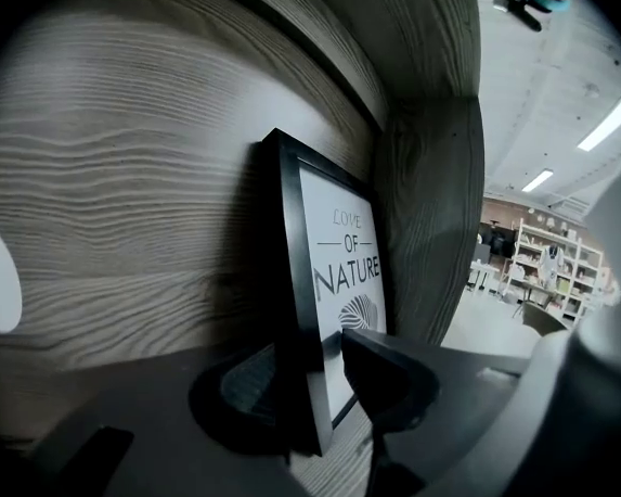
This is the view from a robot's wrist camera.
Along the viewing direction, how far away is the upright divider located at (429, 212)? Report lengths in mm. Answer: 154
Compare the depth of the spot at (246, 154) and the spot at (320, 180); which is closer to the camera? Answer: spot at (246, 154)
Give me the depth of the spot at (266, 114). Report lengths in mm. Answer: 81
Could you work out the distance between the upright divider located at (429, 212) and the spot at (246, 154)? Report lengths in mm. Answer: 182
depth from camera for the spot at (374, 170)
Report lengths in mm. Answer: 194
